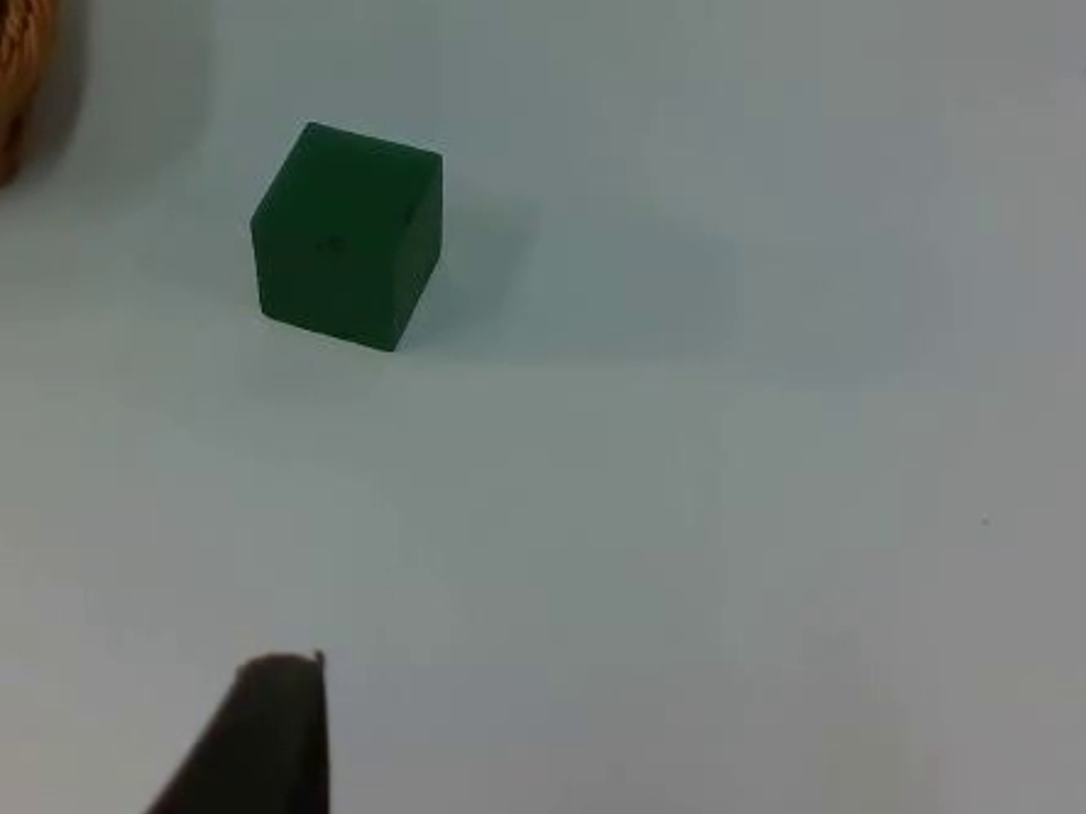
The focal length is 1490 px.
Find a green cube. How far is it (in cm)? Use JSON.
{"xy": [346, 226], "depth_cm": 46.4}
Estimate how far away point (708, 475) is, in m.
0.459
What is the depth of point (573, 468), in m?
0.463
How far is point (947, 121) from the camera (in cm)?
55.9
